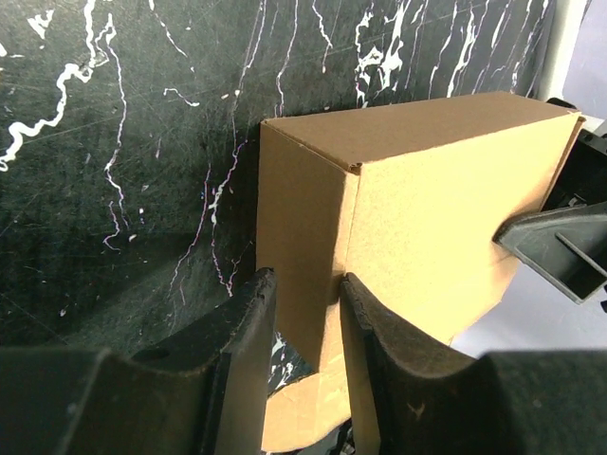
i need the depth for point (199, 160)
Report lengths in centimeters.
Somewhere near 14.0 cm.
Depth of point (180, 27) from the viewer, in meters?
About 0.116 m from the camera.
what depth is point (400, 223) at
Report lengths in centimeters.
Roughly 15.5 cm.
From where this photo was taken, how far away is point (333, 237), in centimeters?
Estimated at 13.6 cm.
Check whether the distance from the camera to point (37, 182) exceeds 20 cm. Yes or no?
No.
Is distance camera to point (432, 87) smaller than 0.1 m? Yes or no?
No.
